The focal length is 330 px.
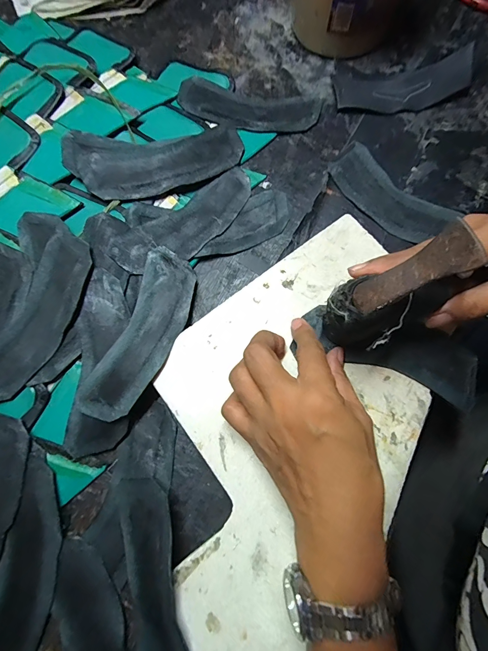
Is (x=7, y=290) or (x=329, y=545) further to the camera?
(x=7, y=290)

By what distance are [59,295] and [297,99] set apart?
0.31 m

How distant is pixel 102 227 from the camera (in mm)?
294

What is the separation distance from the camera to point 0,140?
30.9cm

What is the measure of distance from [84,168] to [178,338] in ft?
0.61

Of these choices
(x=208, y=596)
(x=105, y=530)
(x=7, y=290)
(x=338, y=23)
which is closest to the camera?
(x=208, y=596)

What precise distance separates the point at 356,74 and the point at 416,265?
0.980ft

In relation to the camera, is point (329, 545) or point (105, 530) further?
point (105, 530)

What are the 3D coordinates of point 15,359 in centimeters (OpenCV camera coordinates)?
(-18.2, 2.7, 26.5)

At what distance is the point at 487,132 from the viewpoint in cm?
33.4

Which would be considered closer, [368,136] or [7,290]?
[7,290]

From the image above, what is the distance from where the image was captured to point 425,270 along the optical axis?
17.5cm

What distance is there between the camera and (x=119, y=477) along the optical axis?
0.856 ft

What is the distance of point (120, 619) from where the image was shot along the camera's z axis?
23.4cm

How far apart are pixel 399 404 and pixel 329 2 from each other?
37.7 centimetres

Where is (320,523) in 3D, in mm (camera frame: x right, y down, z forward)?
(43, 111, 186)

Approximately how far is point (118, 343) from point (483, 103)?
43.3 centimetres

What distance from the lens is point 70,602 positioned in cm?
23.9

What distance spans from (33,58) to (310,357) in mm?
404

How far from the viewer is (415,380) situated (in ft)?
0.83

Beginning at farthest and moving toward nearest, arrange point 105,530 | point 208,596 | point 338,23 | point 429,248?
point 338,23, point 105,530, point 208,596, point 429,248

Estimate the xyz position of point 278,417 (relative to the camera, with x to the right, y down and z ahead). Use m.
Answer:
(0.020, 0.055, 0.199)

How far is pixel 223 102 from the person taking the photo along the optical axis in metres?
0.35
